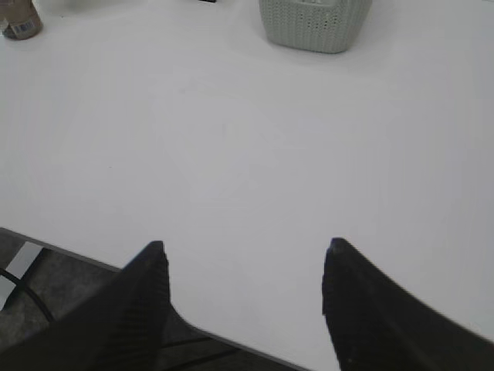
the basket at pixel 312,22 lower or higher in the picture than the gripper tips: higher
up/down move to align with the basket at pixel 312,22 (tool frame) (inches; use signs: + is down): -2
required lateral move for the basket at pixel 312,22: right
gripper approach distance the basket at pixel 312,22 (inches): 16
